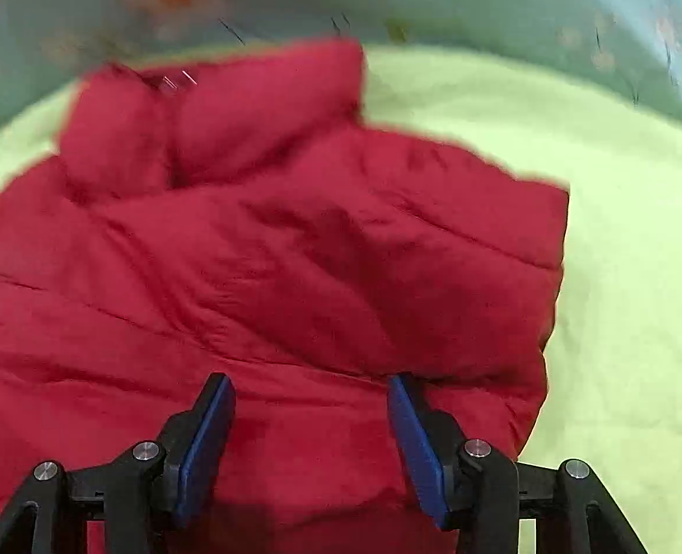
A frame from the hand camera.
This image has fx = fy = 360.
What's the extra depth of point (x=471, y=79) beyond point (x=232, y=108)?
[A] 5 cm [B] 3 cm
A
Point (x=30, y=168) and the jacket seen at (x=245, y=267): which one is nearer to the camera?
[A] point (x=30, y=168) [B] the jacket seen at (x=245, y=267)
B
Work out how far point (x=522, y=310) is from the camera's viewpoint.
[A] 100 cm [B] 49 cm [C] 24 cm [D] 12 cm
D
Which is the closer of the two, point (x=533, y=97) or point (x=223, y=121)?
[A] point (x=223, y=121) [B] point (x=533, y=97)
A
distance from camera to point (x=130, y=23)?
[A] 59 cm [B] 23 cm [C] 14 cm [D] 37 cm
B
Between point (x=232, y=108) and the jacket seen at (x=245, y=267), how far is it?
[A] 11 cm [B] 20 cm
A
